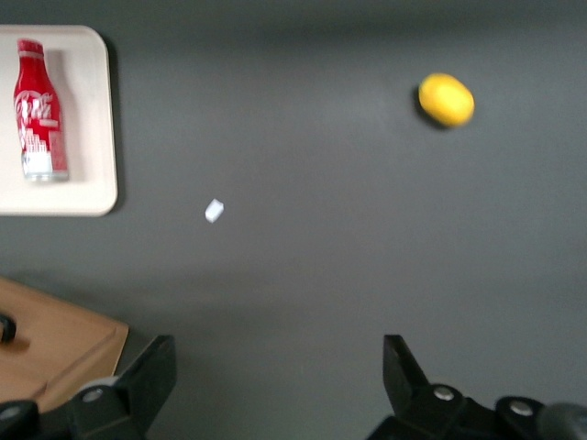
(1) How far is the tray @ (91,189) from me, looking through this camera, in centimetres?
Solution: approximately 53.6 centimetres
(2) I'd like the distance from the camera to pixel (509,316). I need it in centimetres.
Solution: approximately 57.0 centimetres
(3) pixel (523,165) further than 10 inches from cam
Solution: yes
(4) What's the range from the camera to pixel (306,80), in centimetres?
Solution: approximately 51.7 centimetres
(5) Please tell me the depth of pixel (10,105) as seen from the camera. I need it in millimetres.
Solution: approximately 522 millimetres
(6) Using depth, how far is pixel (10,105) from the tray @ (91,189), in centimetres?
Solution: approximately 16.8 centimetres
